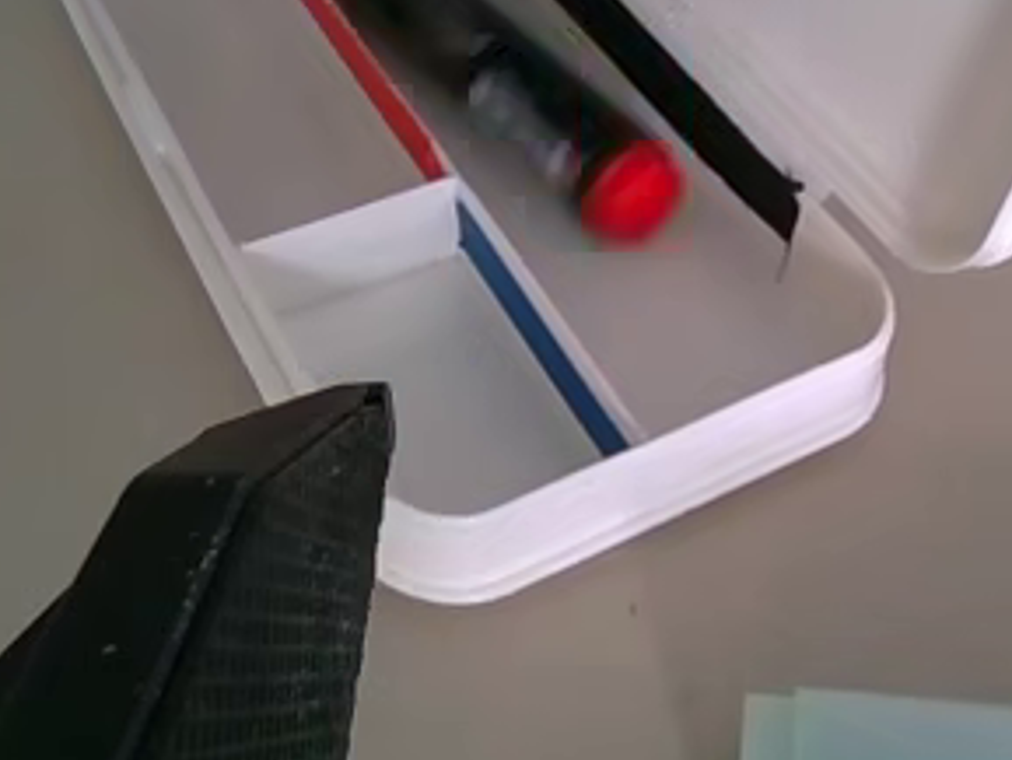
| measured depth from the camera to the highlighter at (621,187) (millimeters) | 214 |
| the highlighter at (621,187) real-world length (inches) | 1.7 |
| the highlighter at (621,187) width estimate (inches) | 0.6 |
